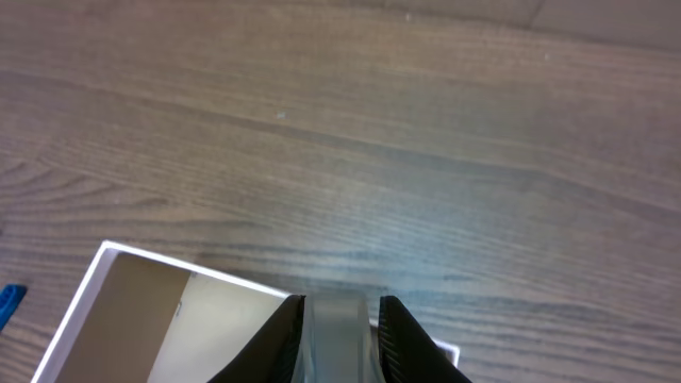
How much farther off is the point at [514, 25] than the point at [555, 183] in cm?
5.4 cm.
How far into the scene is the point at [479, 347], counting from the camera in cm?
24.6 cm.
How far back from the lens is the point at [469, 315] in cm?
25.3 cm.
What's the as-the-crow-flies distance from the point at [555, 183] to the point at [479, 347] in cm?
14.8 cm.
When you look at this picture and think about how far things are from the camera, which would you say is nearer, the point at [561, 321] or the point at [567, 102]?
The point at [561, 321].
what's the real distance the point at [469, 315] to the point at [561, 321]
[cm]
6.6 cm.
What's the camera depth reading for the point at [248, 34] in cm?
35.5 cm.
